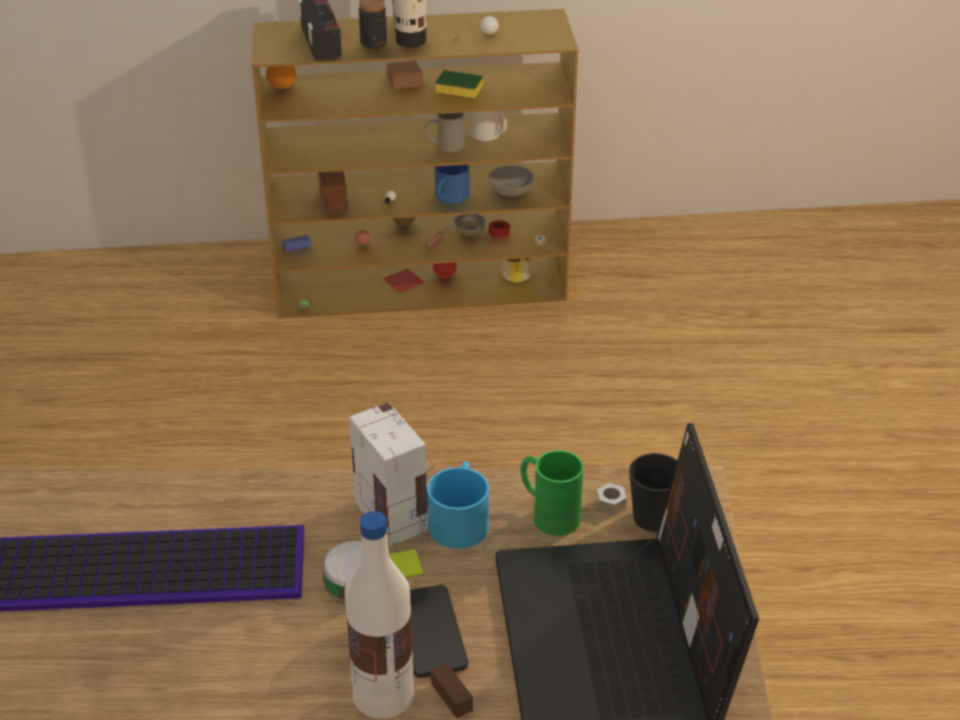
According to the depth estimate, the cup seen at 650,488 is 2.0 metres from the camera.
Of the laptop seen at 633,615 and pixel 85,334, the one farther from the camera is pixel 85,334.
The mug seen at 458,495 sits 2.1 metres from the camera.
